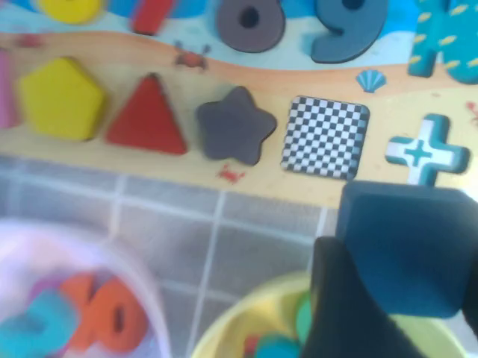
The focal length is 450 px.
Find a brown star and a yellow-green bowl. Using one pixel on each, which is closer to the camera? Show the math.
Brown star: at (236, 124), depth ≈ 20.0 cm
Yellow-green bowl: at (247, 317), depth ≈ 22.1 cm
Compare the depths: 20.0 < 22.1
Closer: brown star
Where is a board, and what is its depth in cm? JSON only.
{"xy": [224, 74], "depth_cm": 20.1}
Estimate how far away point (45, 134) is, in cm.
21.5
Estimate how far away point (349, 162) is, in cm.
20.6
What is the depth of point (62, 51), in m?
0.205
